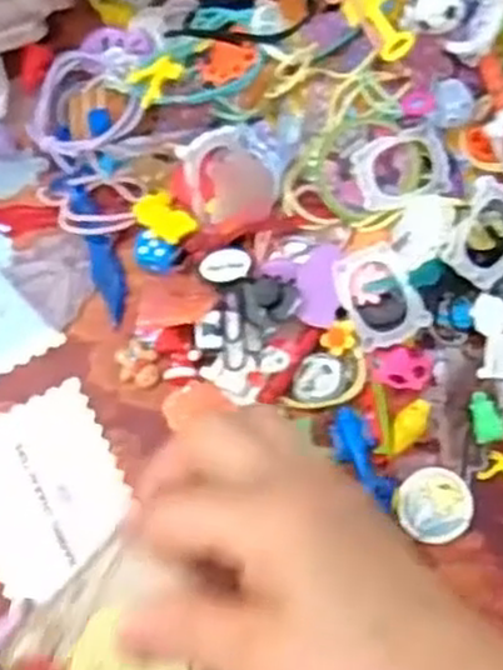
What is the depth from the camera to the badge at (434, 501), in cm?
38.3
